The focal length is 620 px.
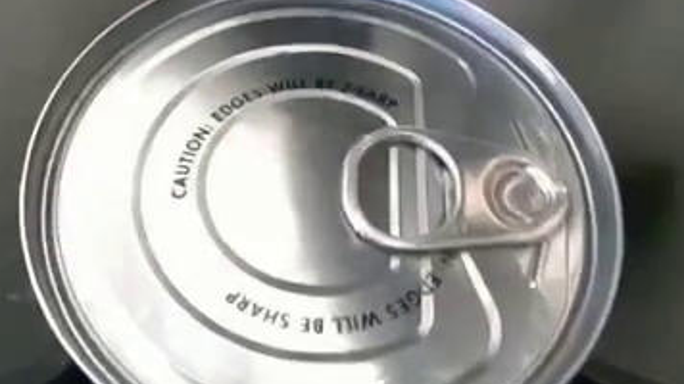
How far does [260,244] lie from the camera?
0.08m

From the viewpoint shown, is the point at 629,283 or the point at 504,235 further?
the point at 629,283

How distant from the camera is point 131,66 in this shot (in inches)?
3.45

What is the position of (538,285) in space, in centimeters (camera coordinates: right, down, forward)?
(2.5, 1.2, 8.2)

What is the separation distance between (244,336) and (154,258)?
0.052ft

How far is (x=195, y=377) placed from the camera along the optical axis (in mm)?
72

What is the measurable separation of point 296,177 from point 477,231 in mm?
24

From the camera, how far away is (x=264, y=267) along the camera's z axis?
7.9cm

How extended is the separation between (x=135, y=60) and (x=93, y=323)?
0.04 metres

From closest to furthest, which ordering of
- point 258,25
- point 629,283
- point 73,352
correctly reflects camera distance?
point 73,352, point 258,25, point 629,283

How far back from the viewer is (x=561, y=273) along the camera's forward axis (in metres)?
0.08

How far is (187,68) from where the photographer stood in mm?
89

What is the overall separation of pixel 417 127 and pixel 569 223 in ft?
0.08

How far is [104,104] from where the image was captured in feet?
0.28

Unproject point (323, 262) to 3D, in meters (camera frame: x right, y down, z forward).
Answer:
(-0.003, 0.009, 0.080)

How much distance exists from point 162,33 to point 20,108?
52 millimetres

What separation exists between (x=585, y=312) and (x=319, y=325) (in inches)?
1.31

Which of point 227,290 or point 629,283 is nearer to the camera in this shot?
point 227,290

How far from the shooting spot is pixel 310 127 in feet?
0.29

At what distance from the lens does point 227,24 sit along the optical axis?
0.301 feet

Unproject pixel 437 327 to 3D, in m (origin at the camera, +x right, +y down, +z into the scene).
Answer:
(0.012, 0.017, 0.079)

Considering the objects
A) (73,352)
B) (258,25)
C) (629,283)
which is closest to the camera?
(73,352)
